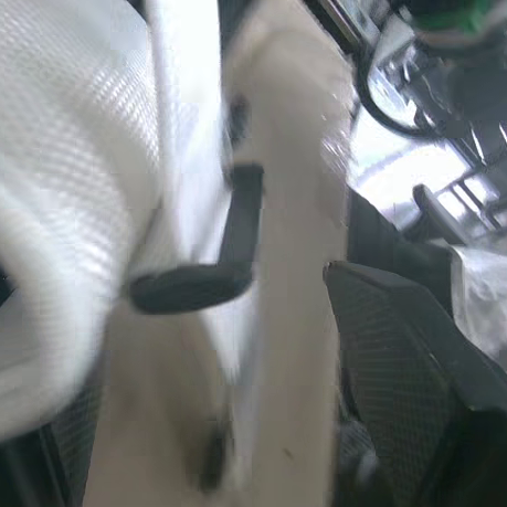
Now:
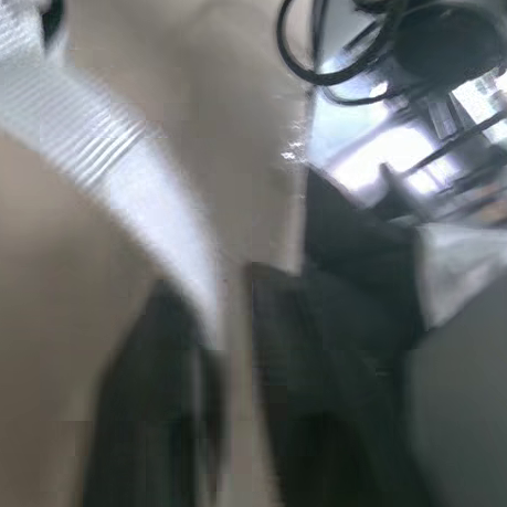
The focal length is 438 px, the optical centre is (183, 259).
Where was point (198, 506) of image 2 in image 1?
on the gripper
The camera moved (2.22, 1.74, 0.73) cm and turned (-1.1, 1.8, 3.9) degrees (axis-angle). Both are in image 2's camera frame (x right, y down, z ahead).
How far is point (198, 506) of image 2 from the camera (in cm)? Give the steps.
Same point in image 1: it moves with the camera, so can't triangulate
Depth ≈ 6.2 cm
